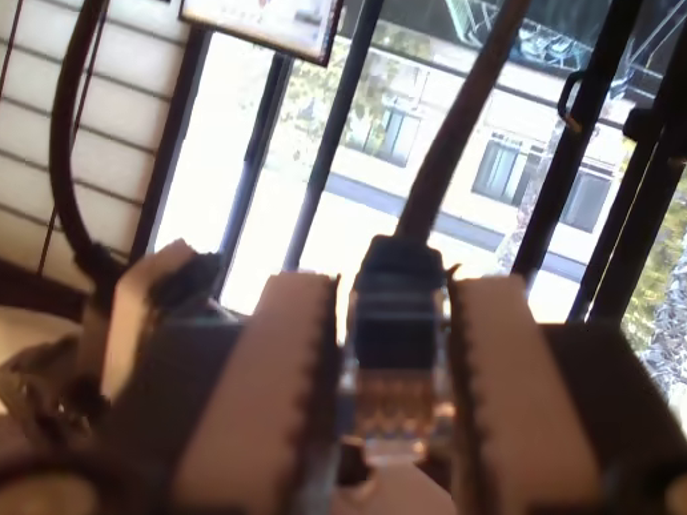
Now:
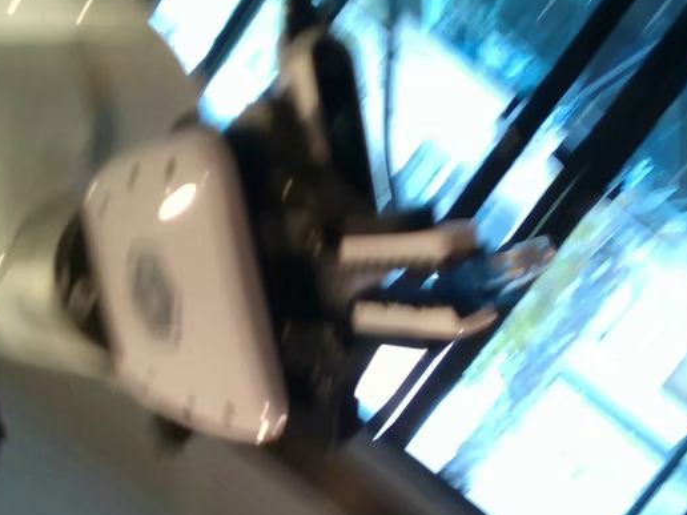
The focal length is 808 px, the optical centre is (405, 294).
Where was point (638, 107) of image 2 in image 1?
out of view
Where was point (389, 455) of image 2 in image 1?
hidden
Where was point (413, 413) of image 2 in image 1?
hidden
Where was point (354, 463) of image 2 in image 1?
hidden
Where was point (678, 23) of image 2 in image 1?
out of view
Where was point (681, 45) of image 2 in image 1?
out of view
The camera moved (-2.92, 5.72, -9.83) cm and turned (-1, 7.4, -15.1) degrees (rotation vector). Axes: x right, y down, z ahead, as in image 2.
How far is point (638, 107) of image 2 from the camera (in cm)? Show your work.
Same point in image 1: out of view, so can't triangulate
Depth ~ 262.7 cm
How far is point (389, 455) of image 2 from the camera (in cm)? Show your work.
Same point in image 1: hidden, so can't triangulate
Depth ~ 213.6 cm
